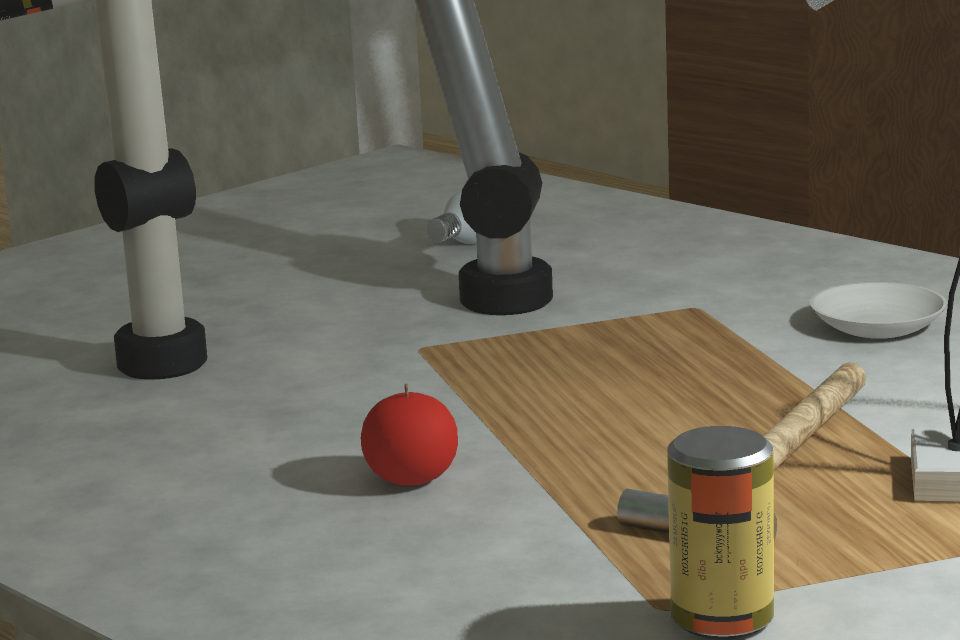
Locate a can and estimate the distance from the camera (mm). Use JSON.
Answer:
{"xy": [721, 531], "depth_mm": 1335}

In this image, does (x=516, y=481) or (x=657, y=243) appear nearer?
(x=516, y=481)

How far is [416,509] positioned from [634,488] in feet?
0.534

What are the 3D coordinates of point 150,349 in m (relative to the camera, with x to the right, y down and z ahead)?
(-0.286, 0.026, 1.870)

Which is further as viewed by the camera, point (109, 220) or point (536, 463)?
point (109, 220)

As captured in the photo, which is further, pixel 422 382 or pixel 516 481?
pixel 422 382

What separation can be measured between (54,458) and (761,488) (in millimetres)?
638

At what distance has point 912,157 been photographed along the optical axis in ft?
11.556

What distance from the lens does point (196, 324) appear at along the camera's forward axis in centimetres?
191.2

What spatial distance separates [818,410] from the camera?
1677mm

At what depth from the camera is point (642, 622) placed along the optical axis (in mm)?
1391

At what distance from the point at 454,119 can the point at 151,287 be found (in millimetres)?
323

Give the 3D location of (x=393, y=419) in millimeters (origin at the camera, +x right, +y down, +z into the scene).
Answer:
(-64, 74, 1595)

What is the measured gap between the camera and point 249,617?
1425 millimetres

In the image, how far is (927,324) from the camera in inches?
74.08

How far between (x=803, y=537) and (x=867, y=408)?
26.0 centimetres

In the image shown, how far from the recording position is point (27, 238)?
3369mm

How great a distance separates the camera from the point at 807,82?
10.788 feet
